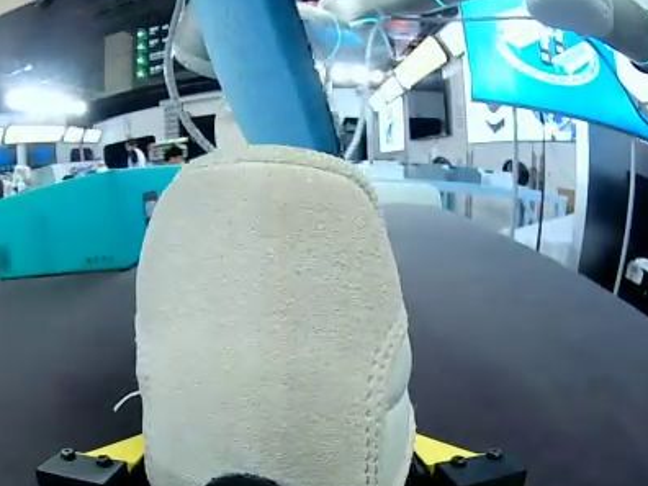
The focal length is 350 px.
**Question:** distance camera the spot at pixel (84, 79)
**Answer:** About 197.6 inches.

**Question:** distance camera the spot at pixel (33, 207)
**Answer:** About 15.0 inches.

**Question:** distance camera the spot at pixel (511, 369)
**Answer:** About 7.8 inches.

